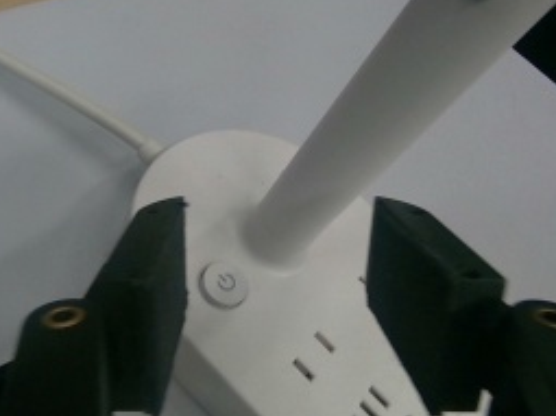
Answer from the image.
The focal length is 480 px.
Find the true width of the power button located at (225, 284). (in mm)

The power button located at (225, 284) has a width of 15mm.

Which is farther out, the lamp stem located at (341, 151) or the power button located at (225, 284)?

Depth comparison of the lamp stem located at (341, 151) and the power button located at (225, 284): the farther is the power button.

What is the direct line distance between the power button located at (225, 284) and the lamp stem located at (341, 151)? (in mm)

The vector from the power button located at (225, 284) to the lamp stem located at (341, 151) has a length of 58mm.

